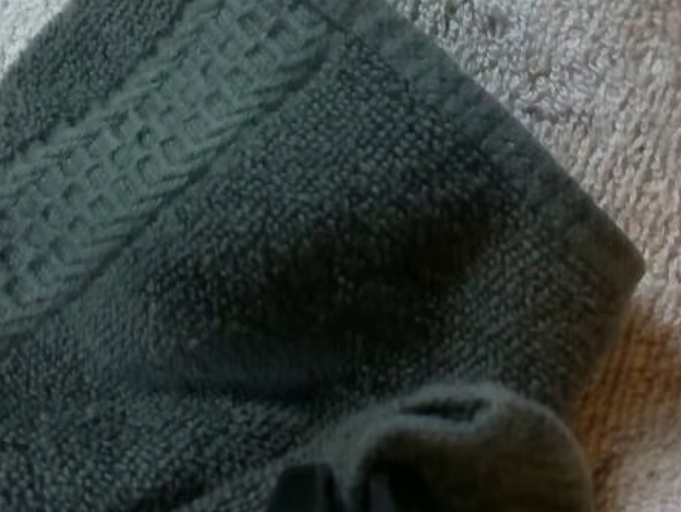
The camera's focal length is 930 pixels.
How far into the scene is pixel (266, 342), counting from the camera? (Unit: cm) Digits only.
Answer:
13.4
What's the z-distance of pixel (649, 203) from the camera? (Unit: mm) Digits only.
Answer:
185
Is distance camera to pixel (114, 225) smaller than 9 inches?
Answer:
yes
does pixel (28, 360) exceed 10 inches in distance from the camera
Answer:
no
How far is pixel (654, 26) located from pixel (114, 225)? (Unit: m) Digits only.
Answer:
0.110
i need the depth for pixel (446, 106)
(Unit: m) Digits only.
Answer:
0.135
